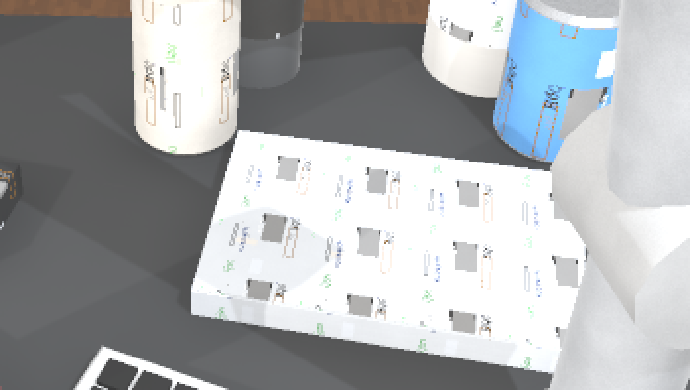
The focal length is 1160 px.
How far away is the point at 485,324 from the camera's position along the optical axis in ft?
2.061

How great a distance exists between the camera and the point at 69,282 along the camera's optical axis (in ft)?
2.119

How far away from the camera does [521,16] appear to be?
717mm

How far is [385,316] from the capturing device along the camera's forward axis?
2.051 ft

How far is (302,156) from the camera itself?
718 mm

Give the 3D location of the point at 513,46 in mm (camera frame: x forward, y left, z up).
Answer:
(734, -103, 92)

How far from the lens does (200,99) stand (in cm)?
70.5

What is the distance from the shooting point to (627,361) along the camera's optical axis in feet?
1.552

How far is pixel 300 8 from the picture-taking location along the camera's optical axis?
779mm

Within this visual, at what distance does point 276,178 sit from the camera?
2.298 ft
